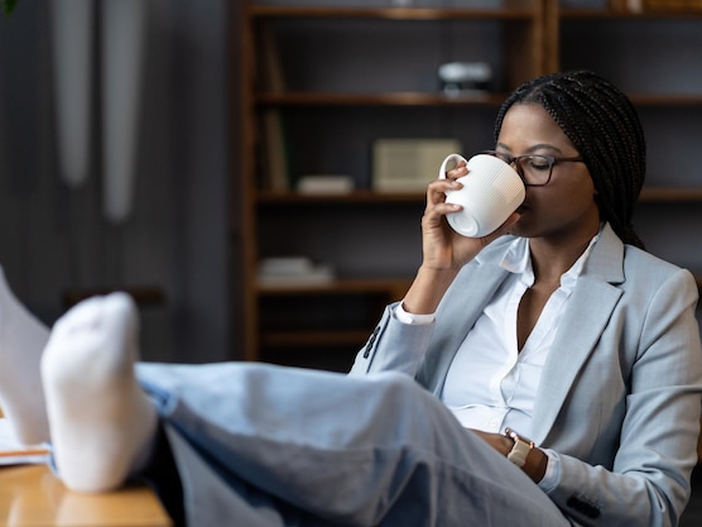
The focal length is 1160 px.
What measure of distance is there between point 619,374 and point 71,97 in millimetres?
2417

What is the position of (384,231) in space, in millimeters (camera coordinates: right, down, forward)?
(120, -113, 4173)

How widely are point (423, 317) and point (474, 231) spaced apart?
0.15m

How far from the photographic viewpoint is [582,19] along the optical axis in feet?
13.4

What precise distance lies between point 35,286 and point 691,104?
2.34 metres

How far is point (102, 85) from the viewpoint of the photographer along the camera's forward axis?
12.7 feet

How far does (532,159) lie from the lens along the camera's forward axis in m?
1.74

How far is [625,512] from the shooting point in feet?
5.00

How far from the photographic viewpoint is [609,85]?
181cm

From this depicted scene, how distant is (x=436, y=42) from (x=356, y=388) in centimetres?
310

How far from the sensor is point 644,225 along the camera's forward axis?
13.8 ft

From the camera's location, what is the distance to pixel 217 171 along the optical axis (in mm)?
4095

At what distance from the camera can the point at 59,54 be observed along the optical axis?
357 cm

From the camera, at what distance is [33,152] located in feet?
12.9

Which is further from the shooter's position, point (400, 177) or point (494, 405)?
point (400, 177)

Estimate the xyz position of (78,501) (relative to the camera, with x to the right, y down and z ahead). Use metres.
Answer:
(-0.22, 0.19, 0.95)

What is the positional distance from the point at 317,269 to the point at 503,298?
2122 millimetres

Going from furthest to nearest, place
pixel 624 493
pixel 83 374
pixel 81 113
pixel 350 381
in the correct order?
pixel 81 113 → pixel 624 493 → pixel 350 381 → pixel 83 374

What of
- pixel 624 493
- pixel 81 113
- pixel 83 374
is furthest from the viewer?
pixel 81 113

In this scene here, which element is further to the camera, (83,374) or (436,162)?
(436,162)

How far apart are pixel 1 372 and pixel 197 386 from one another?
0.18 metres

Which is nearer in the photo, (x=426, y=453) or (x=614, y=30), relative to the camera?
(x=426, y=453)

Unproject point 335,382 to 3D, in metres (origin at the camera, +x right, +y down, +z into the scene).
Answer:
(-0.02, 0.12, 1.14)
